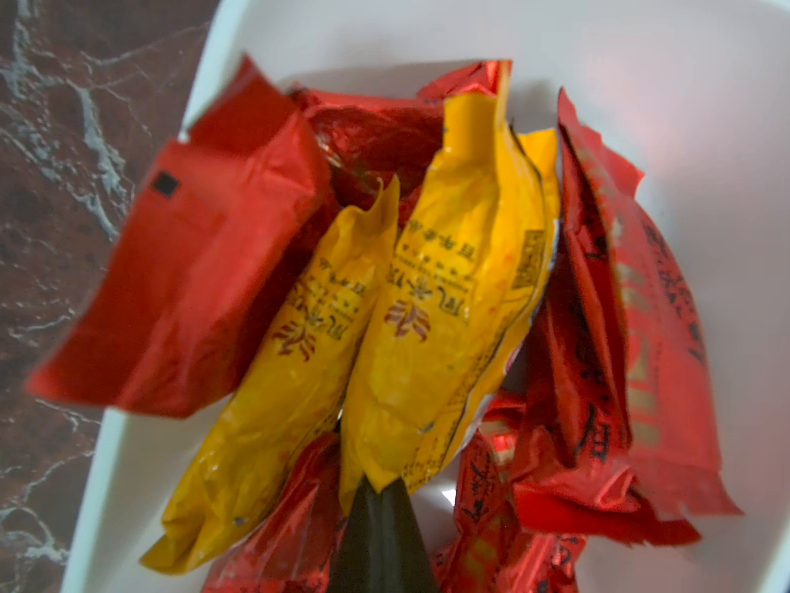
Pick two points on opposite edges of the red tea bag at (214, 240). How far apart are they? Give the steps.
Real size ≈ 5.8 cm
Endpoints: (118, 407), (293, 104)
Size in the image = √((293 - 118)² + (407 - 104)²) = 350 px
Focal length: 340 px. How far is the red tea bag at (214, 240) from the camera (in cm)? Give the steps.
Distance from the camera = focal length · real size / size in the image = 340 · 5.8 / 350 = 5.6 cm
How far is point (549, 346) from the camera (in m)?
0.093
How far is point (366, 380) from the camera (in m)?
0.078
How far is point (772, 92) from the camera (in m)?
0.083
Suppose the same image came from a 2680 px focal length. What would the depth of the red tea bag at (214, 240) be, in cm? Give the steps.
Distance from the camera = focal length · real size / size in the image = 2680 · 5.8 / 350 = 44.4 cm
